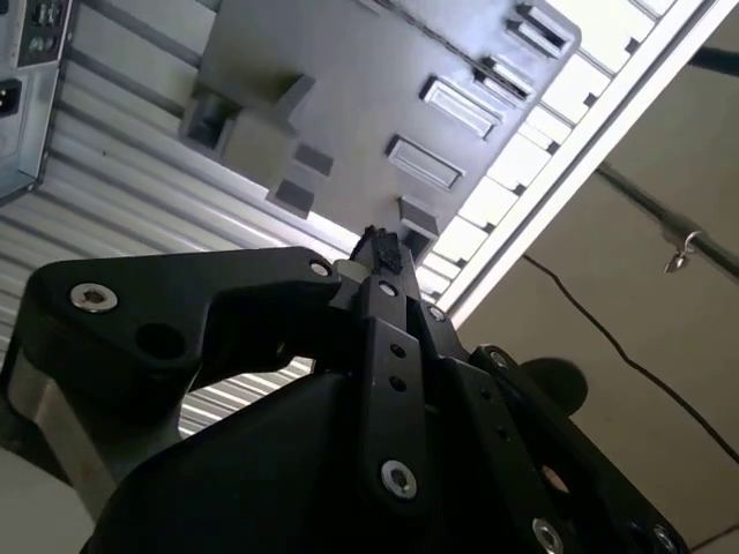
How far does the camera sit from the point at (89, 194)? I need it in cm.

36.8 cm.

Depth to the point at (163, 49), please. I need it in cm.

31.2 cm.

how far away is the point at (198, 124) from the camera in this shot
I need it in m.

0.310 m.

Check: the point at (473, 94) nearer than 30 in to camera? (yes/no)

Yes.

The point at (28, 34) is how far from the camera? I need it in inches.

10.4 in.

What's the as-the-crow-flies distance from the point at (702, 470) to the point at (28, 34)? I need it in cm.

246.0 cm.

